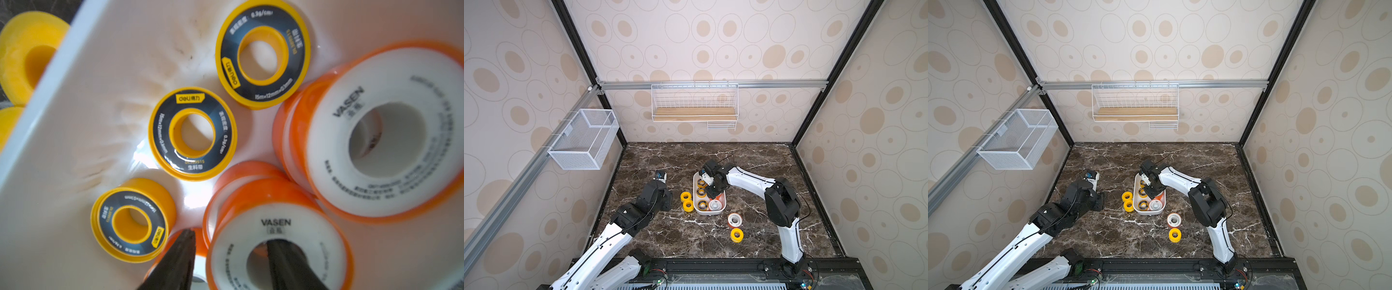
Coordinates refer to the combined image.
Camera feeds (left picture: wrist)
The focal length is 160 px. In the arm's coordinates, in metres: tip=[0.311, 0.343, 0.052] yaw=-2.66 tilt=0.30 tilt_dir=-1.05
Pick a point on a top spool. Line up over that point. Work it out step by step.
Top spool: at (288, 218)
Where the gripper would land: (232, 236)
Error right in the image: about 0.027 m
Error up in the image: about 0.021 m
Image right, in the arm's axes = (cos(yaw), sin(yaw)) = (cos(-2.66), sin(-2.66)) = (-0.886, -0.463)
Image up, in the arm's axes = (-sin(yaw), cos(yaw)) = (0.463, -0.886)
Move = error right * image right + error up * image up = 0.027 * (-0.886, -0.463) + 0.021 * (0.463, -0.886) = (-0.014, -0.031) m
Target = tip + move = (0.311, 0.343) + (-0.014, -0.031) = (0.297, 0.312) m
Distance to move = sqrt((-0.014)^2 + (-0.031)^2) = 0.034 m
Lined up before moving (within 0.02 m)? 0.034 >= 0.02, so no
